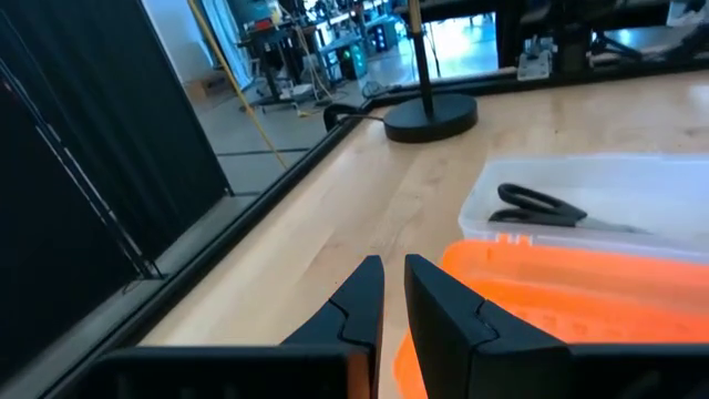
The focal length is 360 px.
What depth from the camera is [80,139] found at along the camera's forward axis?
6.116ft

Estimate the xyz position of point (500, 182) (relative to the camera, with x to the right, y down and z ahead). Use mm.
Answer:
(149, -21, 374)

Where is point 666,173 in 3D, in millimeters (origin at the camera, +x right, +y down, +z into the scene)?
(272, -26, 312)

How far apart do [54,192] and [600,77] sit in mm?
2229

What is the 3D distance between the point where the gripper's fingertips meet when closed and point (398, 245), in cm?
24.6

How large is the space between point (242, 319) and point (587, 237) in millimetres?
294

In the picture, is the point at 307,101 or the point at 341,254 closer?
the point at 341,254

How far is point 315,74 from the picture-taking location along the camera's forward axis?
409.0 centimetres

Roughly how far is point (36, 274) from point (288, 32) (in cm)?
331.4

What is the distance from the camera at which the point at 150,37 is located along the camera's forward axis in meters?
2.248

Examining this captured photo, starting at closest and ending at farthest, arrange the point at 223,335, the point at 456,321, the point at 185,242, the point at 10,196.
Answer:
the point at 456,321
the point at 223,335
the point at 10,196
the point at 185,242

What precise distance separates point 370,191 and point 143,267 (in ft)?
7.004

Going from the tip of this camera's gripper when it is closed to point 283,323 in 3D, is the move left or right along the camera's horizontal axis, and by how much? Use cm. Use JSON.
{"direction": "left", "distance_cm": 7.4}

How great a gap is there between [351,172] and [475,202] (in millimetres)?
211

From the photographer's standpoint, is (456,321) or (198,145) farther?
(198,145)

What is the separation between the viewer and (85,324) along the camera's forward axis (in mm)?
1809

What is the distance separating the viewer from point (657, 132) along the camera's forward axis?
1.351 ft

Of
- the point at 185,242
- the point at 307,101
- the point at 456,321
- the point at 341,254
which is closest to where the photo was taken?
the point at 456,321

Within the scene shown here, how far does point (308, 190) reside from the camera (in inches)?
19.90

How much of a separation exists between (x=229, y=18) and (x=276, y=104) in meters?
1.210

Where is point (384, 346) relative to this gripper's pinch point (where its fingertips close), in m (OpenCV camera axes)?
(0.010, 0.085, 0.150)

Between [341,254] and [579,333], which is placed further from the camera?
[341,254]

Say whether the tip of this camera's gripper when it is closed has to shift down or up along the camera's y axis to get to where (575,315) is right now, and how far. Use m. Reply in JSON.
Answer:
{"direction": "down", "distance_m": 0.055}

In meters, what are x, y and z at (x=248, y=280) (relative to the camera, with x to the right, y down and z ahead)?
(-0.111, 0.080, 0.366)

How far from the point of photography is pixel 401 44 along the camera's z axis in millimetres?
4942

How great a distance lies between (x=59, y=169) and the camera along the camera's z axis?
1769 mm

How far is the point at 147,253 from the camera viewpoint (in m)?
2.180
